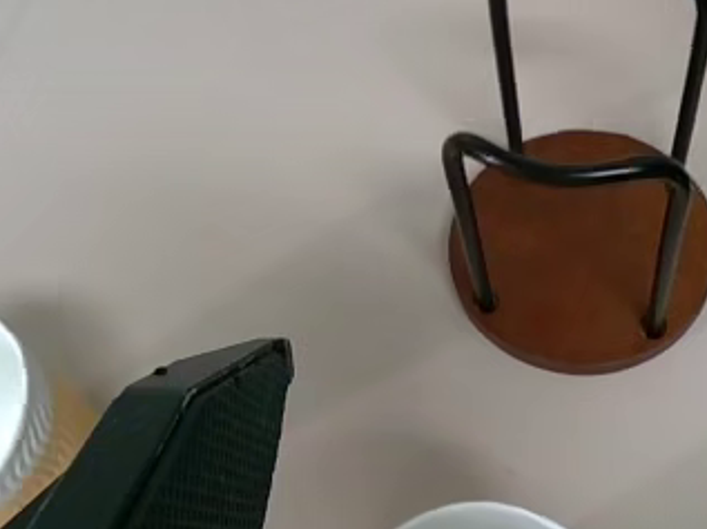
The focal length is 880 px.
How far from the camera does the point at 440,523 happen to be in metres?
0.22

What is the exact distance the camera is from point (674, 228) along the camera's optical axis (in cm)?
24.9

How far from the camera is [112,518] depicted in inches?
2.62

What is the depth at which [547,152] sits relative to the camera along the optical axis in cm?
35.3

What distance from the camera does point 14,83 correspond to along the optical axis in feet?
1.47

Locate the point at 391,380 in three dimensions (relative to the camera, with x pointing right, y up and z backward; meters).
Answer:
(0.015, -0.045, -0.337)

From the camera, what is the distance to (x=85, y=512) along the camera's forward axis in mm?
68

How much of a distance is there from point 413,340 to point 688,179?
14.6 cm

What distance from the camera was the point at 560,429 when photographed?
0.31 metres

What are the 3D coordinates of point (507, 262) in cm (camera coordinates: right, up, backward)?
(6.0, 0.1, -33.8)

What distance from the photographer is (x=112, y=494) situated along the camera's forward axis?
2.72 inches

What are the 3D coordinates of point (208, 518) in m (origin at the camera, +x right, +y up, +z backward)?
(-0.013, -0.023, -0.079)

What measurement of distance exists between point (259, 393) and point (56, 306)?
0.31m

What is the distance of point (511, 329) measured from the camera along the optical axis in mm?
325
